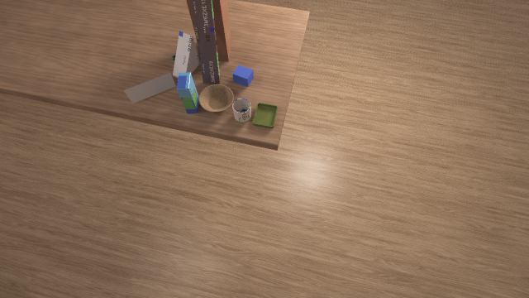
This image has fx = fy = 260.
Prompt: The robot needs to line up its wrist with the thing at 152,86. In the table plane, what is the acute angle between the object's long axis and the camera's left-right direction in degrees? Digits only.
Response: 30

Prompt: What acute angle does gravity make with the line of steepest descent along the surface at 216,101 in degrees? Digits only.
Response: 90

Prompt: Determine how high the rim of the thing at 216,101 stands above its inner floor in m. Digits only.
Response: 0.019

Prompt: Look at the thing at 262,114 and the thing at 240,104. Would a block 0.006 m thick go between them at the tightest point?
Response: yes

